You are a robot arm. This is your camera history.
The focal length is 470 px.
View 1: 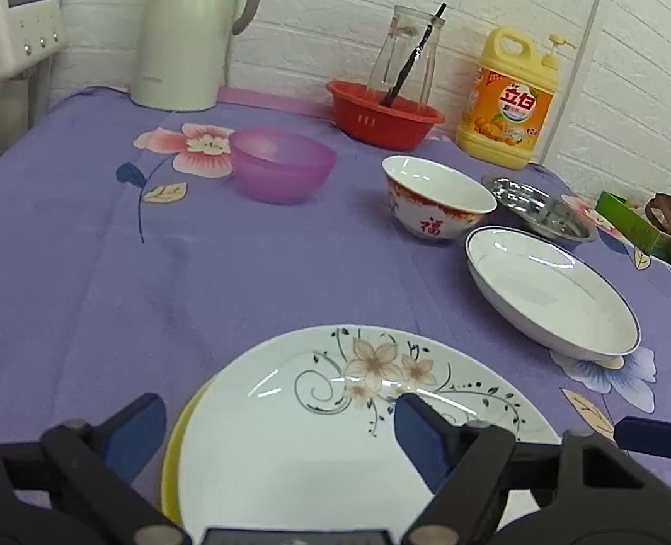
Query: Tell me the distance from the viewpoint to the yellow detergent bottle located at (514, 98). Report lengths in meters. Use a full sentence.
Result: From the viewpoint of this photo, the yellow detergent bottle located at (514, 98) is 0.697 m away.
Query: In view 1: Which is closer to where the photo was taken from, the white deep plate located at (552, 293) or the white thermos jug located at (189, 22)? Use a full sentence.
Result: In the comparison between the white deep plate located at (552, 293) and the white thermos jug located at (189, 22), the closer to the camera is the white deep plate.
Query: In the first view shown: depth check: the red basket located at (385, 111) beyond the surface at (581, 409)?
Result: Yes
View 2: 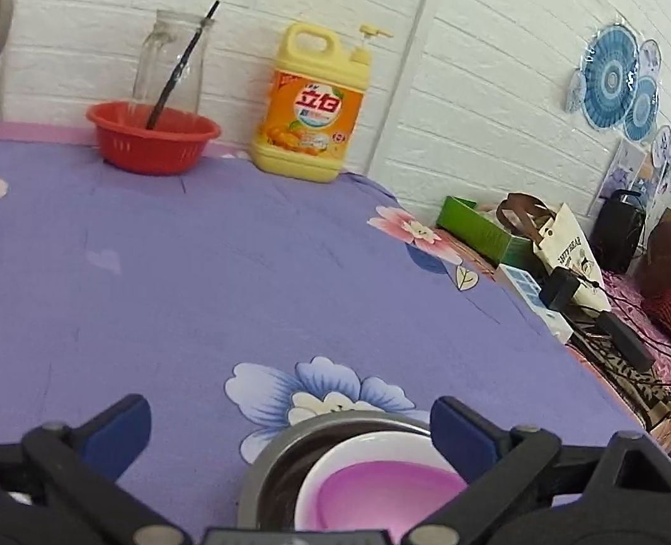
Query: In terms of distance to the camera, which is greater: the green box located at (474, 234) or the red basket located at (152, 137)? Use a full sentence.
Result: Out of the green box located at (474, 234) and the red basket located at (152, 137), the one further from the camera is the green box.
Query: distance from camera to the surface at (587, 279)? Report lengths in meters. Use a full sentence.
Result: The range from the camera to the surface at (587, 279) is 0.928 m.
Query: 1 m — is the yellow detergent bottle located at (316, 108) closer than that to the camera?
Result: Yes
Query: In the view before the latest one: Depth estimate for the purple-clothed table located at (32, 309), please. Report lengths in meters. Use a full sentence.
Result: The purple-clothed table located at (32, 309) sits 0.223 m from the camera.
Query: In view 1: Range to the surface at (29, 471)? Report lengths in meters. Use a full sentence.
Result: Measured from the camera, the surface at (29, 471) is 0.076 m away.
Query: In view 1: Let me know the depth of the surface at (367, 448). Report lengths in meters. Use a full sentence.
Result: The distance between the lens and the surface at (367, 448) is 0.206 m.
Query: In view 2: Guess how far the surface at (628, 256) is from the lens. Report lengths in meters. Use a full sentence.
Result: Along the camera's viewing axis, the surface at (628, 256) is 1.279 m out.
